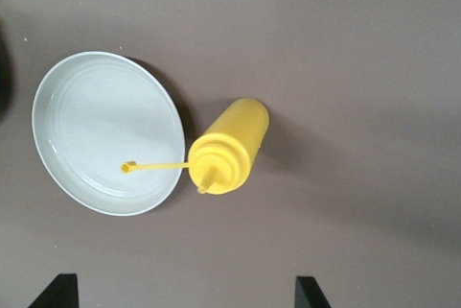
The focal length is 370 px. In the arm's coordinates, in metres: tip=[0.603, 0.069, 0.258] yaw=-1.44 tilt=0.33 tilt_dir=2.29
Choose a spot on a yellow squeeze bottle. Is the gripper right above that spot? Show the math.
Yellow squeeze bottle: pixel (221, 156)
Spot straight below the gripper: (243, 181)
Gap right in the image ≈ -0.015 m
Gap up in the image ≈ 0.020 m
Image right, in the arm's axes = (cos(yaw), sin(yaw)) = (cos(-1.44), sin(-1.44)) = (0.130, -0.991)
Image up, in the arm's axes = (-sin(yaw), cos(yaw)) = (0.991, 0.130)
Move = gap right × image right + gap up × image up = -0.015 × (0.130, -0.991) + 0.020 × (0.991, 0.130) = (0.018, 0.017) m
Target = tip + move = (0.603, 0.069) + (0.018, 0.017) = (0.621, 0.086) m
Distance to move = √(0.018² + 0.017²) = 0.025 m
Lined up (within 0.02 m)? 0.025 ≥ 0.02, so no
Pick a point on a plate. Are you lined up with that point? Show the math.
Plate: pixel (103, 114)
Spot straight below the gripper: (243, 181)
Gap right in the image ≈ -0.194 m
Gap up in the image ≈ 0.016 m
Image right, in the arm's axes = (cos(yaw), sin(yaw)) = (cos(-1.44), sin(-1.44)) = (0.130, -0.991)
Image up, in the arm's axes = (-sin(yaw), cos(yaw)) = (0.991, 0.130)
Move = gap right × image right + gap up × image up = -0.194 × (0.130, -0.991) + 0.016 × (0.991, 0.130) = (-0.009, 0.194) m
Target = tip + move = (0.603, 0.069) + (-0.009, 0.194) = (0.594, 0.263) m
Distance to move = √((-0.009)² + 0.194²) = 0.194 m
Lined up (within 0.02 m)? 0.194 ≥ 0.02, so no
